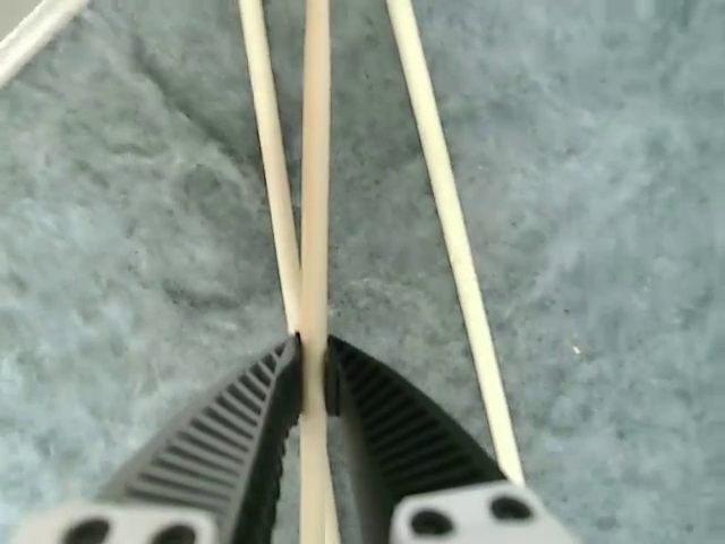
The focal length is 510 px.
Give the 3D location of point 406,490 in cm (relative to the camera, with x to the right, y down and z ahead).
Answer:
(0.7, 3.5, 8.2)

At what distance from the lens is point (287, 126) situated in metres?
0.140

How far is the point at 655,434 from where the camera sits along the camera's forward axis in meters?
0.144

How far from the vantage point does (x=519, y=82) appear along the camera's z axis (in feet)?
0.446

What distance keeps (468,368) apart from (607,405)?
0.131 feet

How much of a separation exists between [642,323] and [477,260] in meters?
0.048

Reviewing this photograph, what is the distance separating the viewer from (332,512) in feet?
0.481

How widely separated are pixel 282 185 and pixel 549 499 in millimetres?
118

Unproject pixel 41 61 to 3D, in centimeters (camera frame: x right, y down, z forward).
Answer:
(-8.5, -5.6, 13.6)

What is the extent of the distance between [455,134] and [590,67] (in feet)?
0.126

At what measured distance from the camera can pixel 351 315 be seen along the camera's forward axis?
14.5 centimetres

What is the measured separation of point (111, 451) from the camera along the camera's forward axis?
156mm

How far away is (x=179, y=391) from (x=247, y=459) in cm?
7.3

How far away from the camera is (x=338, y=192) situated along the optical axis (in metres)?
0.142

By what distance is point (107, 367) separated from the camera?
152mm

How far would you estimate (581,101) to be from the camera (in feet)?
0.445

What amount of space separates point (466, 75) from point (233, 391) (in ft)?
0.325

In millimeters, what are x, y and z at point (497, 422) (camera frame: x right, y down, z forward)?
(39, 43, 146)
